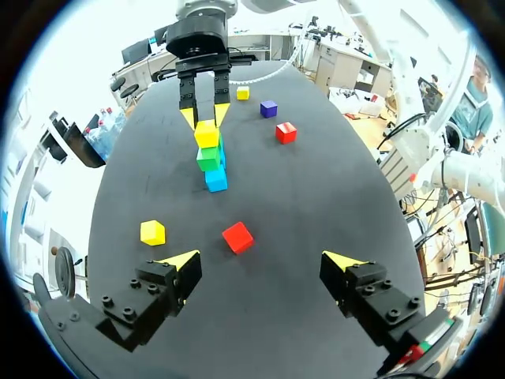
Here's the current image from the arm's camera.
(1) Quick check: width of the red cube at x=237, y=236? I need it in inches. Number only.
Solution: 1.2
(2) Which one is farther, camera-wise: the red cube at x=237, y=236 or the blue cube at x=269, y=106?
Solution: blue cube
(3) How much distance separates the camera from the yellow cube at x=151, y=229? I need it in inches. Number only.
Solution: 8.1
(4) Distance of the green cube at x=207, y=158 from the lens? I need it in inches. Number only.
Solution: 9.1
